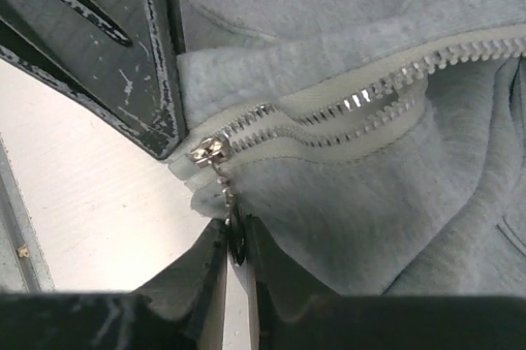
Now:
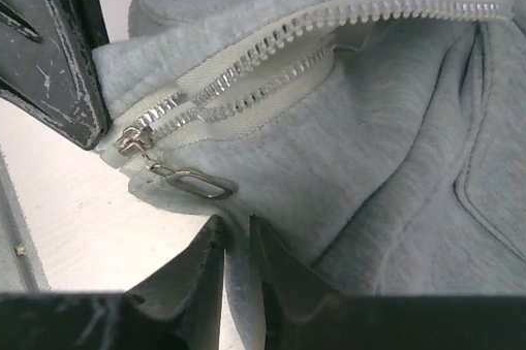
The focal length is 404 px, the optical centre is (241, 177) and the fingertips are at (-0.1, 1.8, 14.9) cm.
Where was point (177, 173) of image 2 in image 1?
[247, 187]
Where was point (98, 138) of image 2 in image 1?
[174, 149]
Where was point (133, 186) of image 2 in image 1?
[198, 200]
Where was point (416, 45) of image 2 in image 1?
[480, 72]
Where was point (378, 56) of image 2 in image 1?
[442, 81]
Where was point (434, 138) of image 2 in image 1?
[499, 166]
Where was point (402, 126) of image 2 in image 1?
[476, 155]
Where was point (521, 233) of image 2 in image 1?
out of view
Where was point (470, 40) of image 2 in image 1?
[515, 66]
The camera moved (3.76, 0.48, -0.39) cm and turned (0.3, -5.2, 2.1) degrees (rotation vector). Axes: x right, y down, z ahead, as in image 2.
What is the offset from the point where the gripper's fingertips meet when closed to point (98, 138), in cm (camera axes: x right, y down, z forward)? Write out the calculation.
Same point in image 1: (174, 149)
Lens distortion: small
Without the rotation = (174, 149) rotated by (-0.3, 5.2, -2.1) degrees = (210, 153)
Disparity in x = 210 - 98 = 112 px
Pixels from centre = 210 - 241 = -31 px
Depth = (focal length * move right - pixels from centre * move ahead) / disparity = (404 * 3.76 - (-31) * (-0.39)) / 112 = (1519.04 - 12.09) / 112 = 1506.95 / 112 = 13.5 cm
Right of the camera = (x - centre x) * depth / focal length = (98 - 241) * 13.5 / 404 = -4.8 cm
Down from the camera = (y - centre y) * depth / focal length = (138 - 177) * 13.5 / 404 = -1.3 cm
From the fingertips = (right, down, depth) - fingertips = (-4.8, -1.3, 13.5) - (-0.1, 1.8, 14.9) = (-4.7, -3.1, -1.4) cm
Would closing now pinch that exact spot? no
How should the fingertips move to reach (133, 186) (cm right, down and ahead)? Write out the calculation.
Same point in image 1: (198, 200)
Lens distortion: small
Without the rotation = (198, 200) rotated by (-0.3, 5.2, -2.1) degrees = (236, 203)
Disparity in x = 236 - 133 = 103 px
Pixels from centre = 236 - 241 = -5 px
Depth = (focal length * move right - pixels from centre * move ahead) / disparity = (404 * 3.76 - (-5) * (-0.39)) / 103 = (1519.04 - 1.95) / 103 = 1517.09 / 103 = 14.7 cm
Right of the camera = (x - centre x) * depth / focal length = (133 - 241) * 14.7 / 404 = -3.9 cm
Down from the camera = (y - centre y) * depth / focal length = (186 - 177) * 14.7 / 404 = 0.3 cm
From the fingertips = (right, down, depth) - fingertips = (-3.9, 0.3, 14.7) - (-0.1, 1.8, 14.9) = (-3.8, -1.5, -0.2) cm
Would closing now pinch that exact spot? maybe
